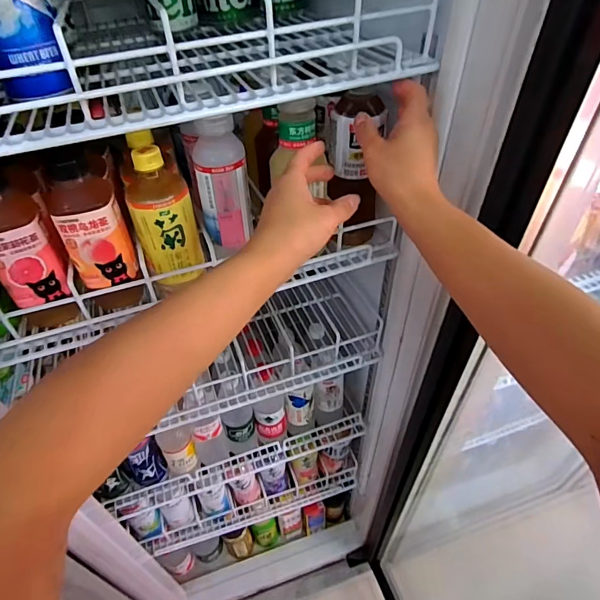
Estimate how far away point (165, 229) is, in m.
0.437
